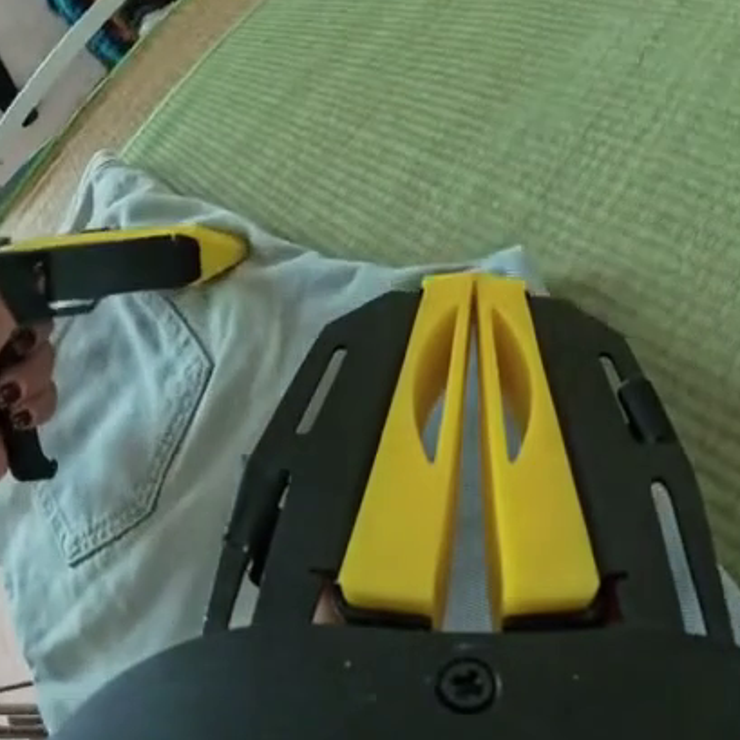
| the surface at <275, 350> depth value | 29 centimeters |
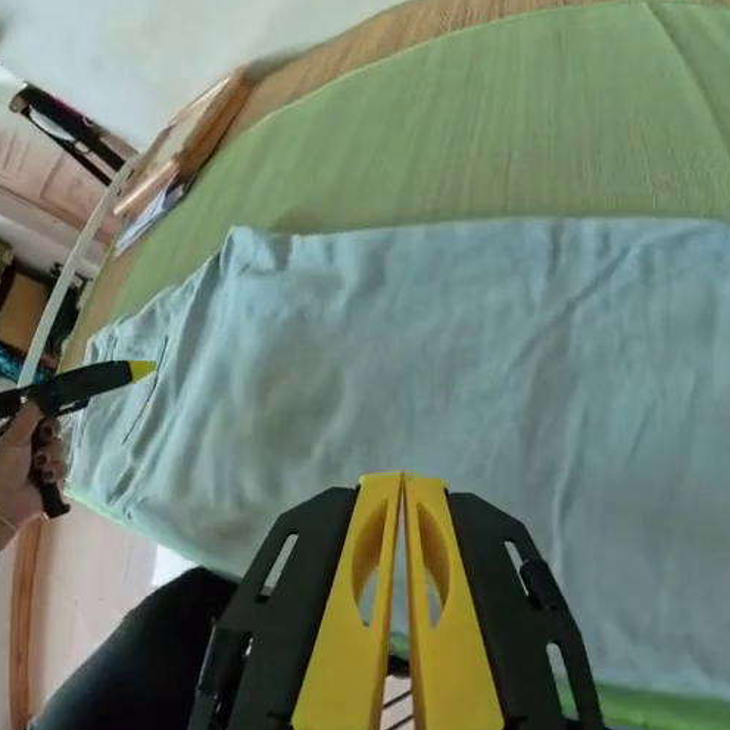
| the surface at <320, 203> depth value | 56 centimeters |
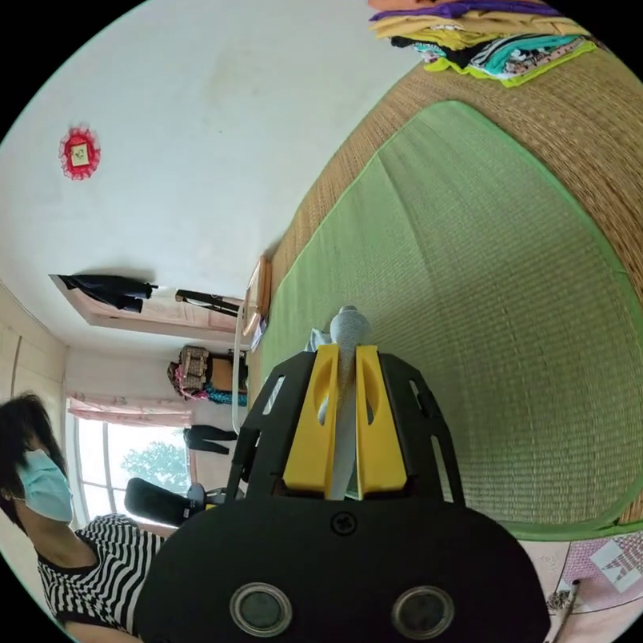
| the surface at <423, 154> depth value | 39 centimeters |
